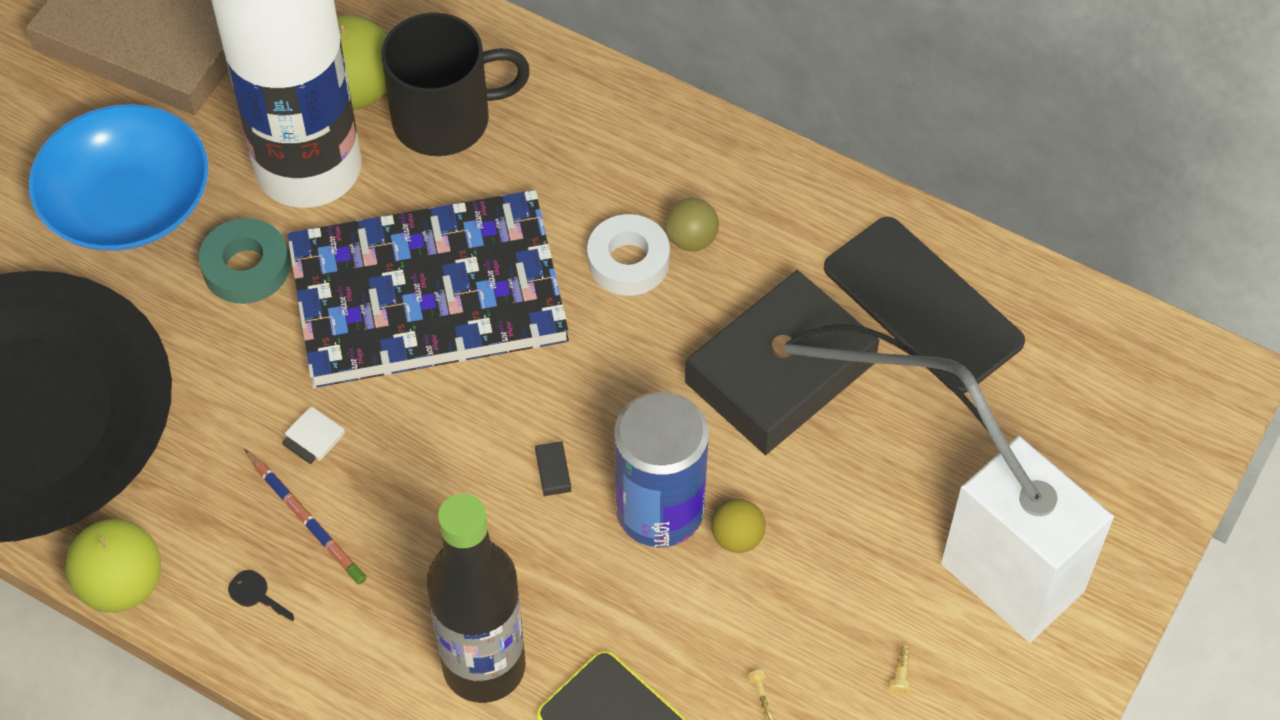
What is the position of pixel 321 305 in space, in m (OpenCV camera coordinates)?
(-0.248, -0.042, 1.740)

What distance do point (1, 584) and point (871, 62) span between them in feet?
3.54

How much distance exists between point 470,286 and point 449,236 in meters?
0.05

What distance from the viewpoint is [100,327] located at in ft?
5.69

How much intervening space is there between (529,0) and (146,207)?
2.090ft

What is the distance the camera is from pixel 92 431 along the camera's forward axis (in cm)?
169.6

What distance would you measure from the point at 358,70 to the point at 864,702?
2.141 ft

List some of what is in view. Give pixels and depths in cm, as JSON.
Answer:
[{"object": "ball", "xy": [692, 224], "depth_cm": 175.3}, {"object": "bottle", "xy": [475, 606], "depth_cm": 146.0}]

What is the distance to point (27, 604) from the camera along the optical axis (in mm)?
2378

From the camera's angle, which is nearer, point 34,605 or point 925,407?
point 925,407

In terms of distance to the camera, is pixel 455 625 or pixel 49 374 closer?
pixel 455 625

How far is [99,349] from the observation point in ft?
5.68

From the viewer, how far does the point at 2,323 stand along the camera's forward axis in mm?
1741

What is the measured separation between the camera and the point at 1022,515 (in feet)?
5.00

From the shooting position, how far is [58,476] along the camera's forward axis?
167.6 centimetres

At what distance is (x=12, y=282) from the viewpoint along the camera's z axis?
174.7cm

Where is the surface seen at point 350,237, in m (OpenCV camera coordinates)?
(-0.230, -0.097, 1.774)

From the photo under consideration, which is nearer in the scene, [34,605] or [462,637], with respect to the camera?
[462,637]
